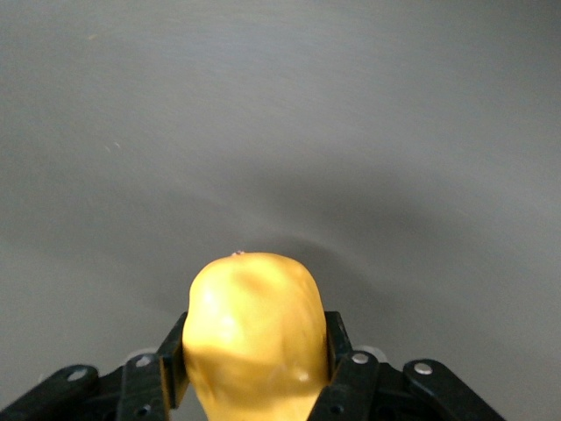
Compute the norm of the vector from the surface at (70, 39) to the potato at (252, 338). about 18.2 cm
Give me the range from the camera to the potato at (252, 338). about 12.3 cm
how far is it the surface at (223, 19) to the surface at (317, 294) about 14.3 cm
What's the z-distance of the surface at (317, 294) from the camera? about 14.9 cm
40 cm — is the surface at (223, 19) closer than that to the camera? yes
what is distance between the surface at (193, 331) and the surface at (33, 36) about 18.0 cm
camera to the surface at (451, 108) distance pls about 17.2 cm
